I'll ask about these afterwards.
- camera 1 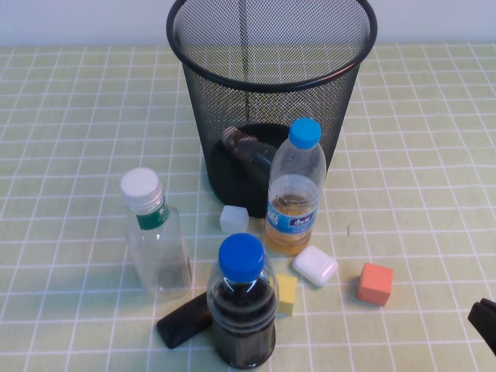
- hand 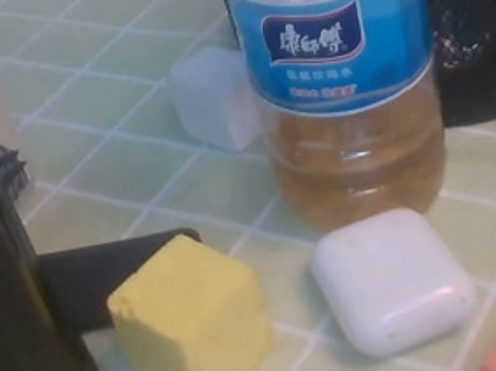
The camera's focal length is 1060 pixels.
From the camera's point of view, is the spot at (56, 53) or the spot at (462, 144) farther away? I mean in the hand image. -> The spot at (56, 53)
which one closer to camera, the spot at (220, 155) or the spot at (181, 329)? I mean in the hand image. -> The spot at (181, 329)
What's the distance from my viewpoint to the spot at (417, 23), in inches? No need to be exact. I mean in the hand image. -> 15 in
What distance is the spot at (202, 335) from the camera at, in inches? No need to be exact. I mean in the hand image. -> 15 in
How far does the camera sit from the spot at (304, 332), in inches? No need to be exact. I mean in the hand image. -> 16 in
